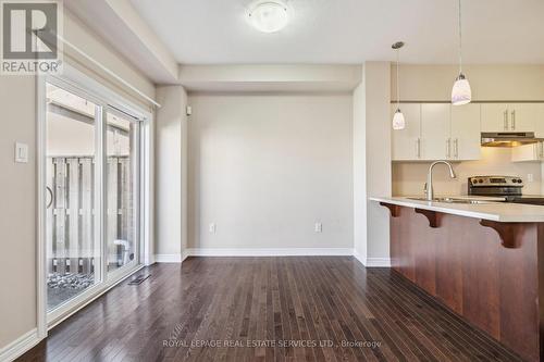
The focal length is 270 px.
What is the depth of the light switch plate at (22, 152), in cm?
174.9
